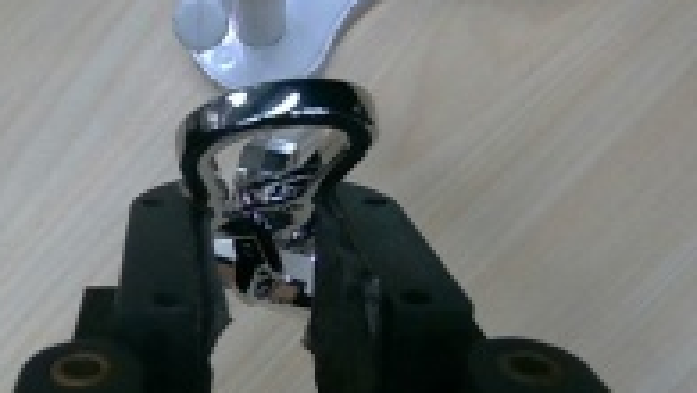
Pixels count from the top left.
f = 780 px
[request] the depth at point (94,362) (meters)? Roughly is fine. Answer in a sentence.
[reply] From where the picture was taken, point (94,362) is about 0.07 meters away.
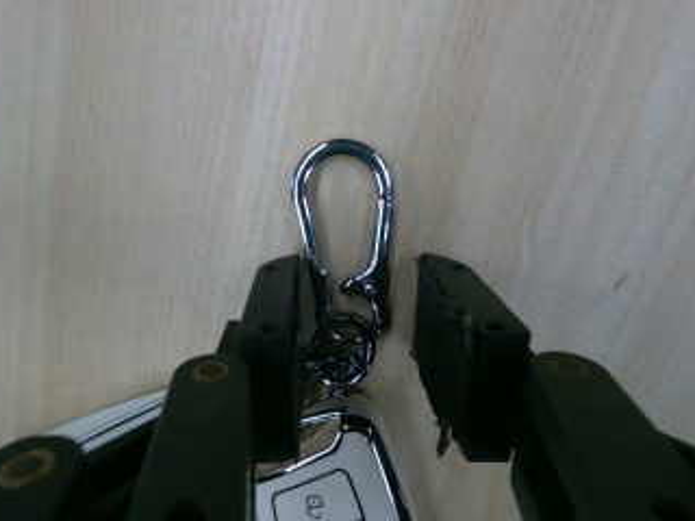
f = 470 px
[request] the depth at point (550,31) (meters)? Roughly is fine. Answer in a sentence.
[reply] From where the picture was taken, point (550,31) is about 0.10 meters away.
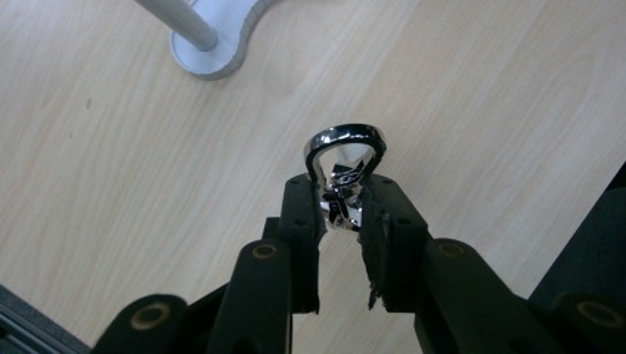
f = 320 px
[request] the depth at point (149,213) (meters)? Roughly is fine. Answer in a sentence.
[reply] From where the picture was taken, point (149,213) is about 0.28 meters away.
